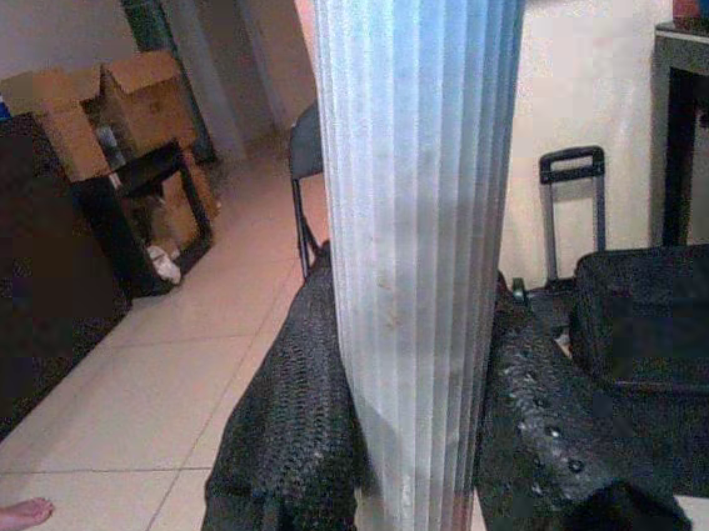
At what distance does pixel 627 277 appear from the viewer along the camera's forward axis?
1017mm

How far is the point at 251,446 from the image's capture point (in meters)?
0.063

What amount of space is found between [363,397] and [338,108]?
0.037 metres

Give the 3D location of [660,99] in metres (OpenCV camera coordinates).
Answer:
(0.650, -0.353, 1.068)

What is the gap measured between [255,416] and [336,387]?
11 millimetres

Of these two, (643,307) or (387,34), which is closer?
(387,34)

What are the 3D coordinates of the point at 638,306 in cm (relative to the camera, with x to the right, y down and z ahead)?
(52.9, 7.7, 94.7)

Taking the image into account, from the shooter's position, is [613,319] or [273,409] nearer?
[273,409]

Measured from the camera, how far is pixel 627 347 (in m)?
0.871

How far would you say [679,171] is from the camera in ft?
3.639

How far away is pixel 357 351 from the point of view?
0.216 feet

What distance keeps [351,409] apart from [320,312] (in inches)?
0.60

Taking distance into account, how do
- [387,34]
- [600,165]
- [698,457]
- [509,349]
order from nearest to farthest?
[387,34] < [509,349] < [698,457] < [600,165]

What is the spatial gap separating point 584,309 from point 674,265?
0.671ft

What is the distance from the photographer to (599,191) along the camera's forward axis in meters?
1.191

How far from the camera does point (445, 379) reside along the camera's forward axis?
6.4cm

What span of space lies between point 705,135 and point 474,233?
129.2cm

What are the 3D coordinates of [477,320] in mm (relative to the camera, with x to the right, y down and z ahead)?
(15, 7, 63)

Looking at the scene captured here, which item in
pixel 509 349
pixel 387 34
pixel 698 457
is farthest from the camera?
pixel 698 457

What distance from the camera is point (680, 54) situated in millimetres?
934

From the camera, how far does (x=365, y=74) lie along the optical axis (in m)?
0.054

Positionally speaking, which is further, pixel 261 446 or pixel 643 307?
pixel 643 307

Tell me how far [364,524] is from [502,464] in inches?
1.86
